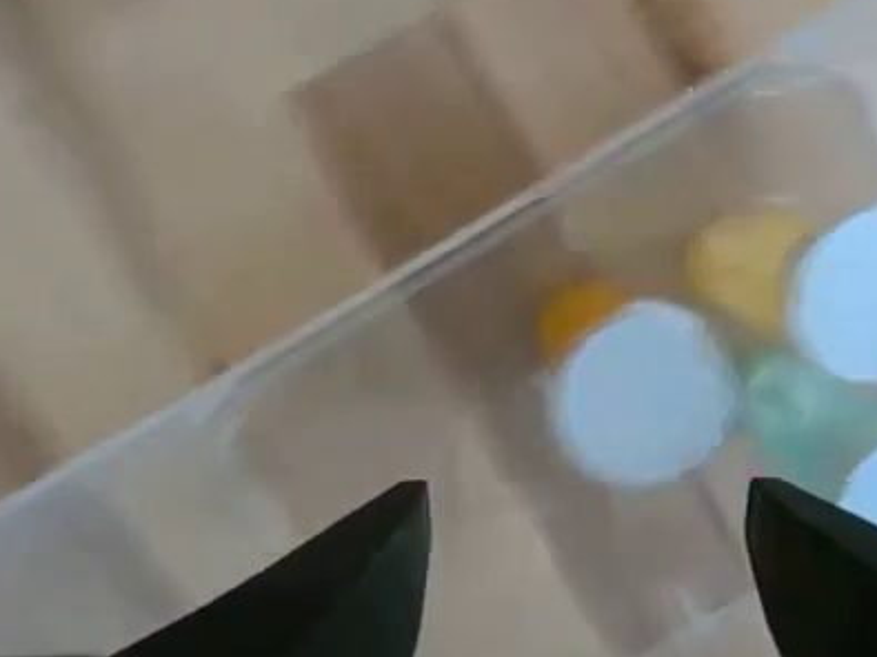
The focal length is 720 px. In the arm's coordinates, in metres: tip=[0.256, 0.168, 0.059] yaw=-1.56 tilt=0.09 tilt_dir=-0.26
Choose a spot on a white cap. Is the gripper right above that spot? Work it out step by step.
White cap: pixel (644, 391)
Where the gripper would land: (595, 496)
Error right in the picture: about 0.007 m
Error up in the picture: about 0.017 m
Picture right, in the arm's axes = (cos(yaw), sin(yaw)) = (cos(-1.56), sin(-1.56)) = (0.011, -1.000)
Picture up, in the arm's axes = (-sin(yaw), cos(yaw)) = (1.000, 0.011)
Move = error right * picture right + error up * picture up = 0.007 * (0.011, -1.000) + 0.017 * (1.000, 0.011) = (0.017, -0.007) m
New position = tip + move = (0.256, 0.168) + (0.017, -0.007) = (0.273, 0.161) m
Distance to move = sqrt(0.017^2 + (-0.007)^2) = 0.018 m
Lined up (within 0.02 m)? 0.018 < 0.02, so yes
